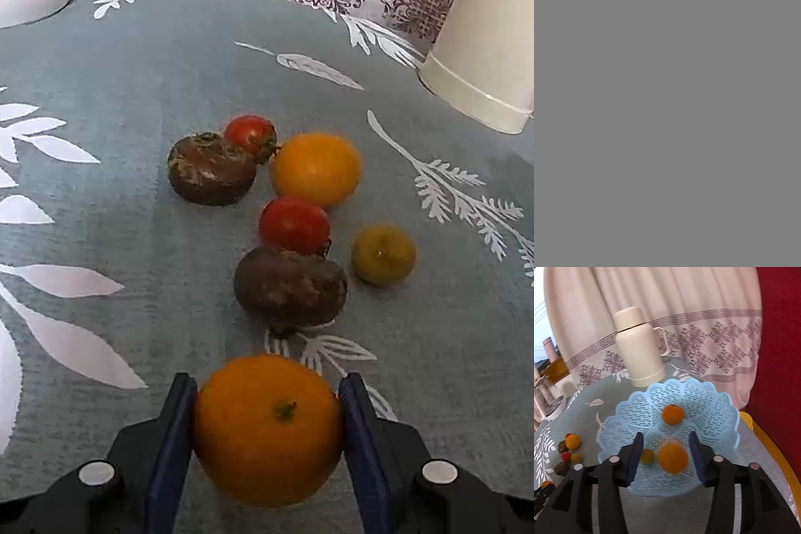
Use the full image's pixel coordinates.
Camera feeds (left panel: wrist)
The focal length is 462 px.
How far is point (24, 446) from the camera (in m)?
0.118
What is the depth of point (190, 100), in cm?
27.1
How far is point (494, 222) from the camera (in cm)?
26.2
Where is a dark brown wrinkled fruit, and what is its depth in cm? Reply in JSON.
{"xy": [291, 287], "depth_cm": 15.3}
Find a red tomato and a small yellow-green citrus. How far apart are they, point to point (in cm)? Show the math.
Red tomato: pixel (295, 224), depth ≈ 18.7 cm
Small yellow-green citrus: pixel (382, 255), depth ≈ 19.1 cm
Offset in the image plane ≈ 3.9 cm
Depth offset = 19.1 − 18.7 = 0.4 cm
Straight-line distance = √(offset in the image plane² + depth offset²) = √(3.9² + 0.4²) = 3.9 cm
